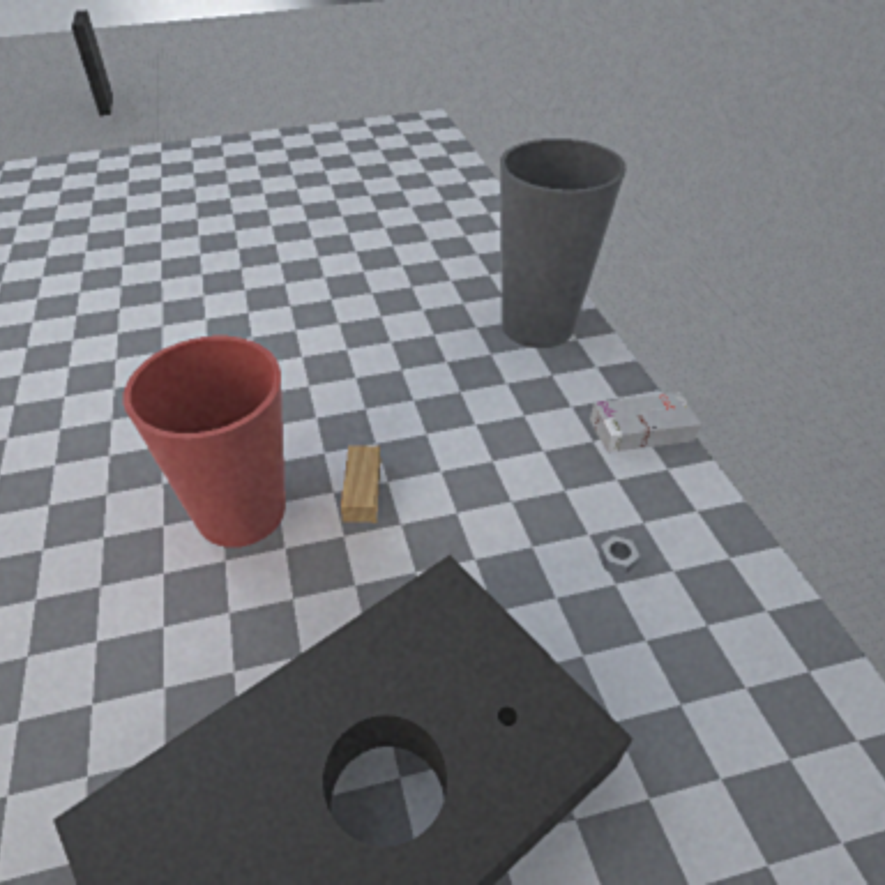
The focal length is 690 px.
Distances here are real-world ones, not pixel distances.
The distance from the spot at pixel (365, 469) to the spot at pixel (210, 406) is 8.6 cm.
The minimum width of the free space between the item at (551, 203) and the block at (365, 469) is 13.9 cm.
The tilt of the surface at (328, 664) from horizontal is 0°.
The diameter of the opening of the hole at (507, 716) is 0.7 cm.
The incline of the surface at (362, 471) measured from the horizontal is 1°.
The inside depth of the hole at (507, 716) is 1.5 cm.
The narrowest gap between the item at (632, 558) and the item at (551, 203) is 16.0 cm.
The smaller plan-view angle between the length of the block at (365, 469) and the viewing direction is 2°.
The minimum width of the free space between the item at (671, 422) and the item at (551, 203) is 7.0 cm.
